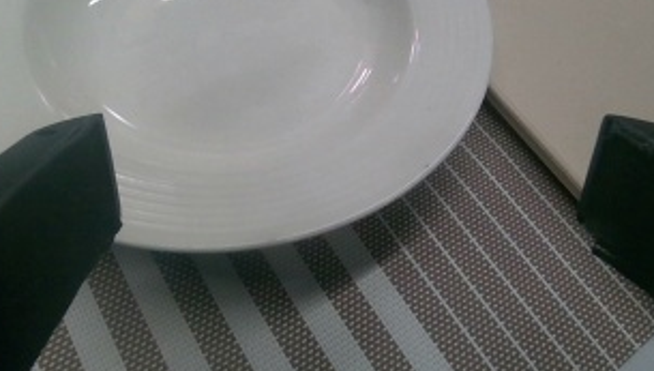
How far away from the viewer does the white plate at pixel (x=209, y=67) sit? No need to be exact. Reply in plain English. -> 196 mm.
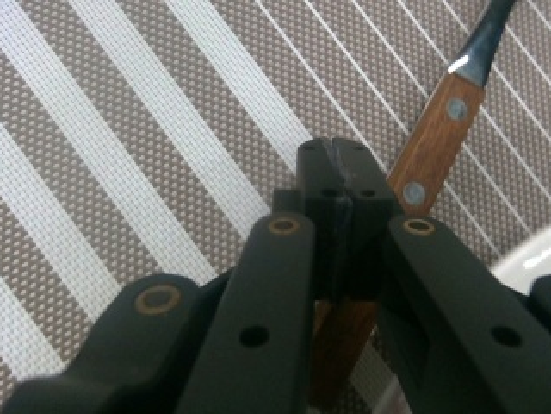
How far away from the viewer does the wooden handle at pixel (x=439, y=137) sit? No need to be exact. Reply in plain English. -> 98 mm.
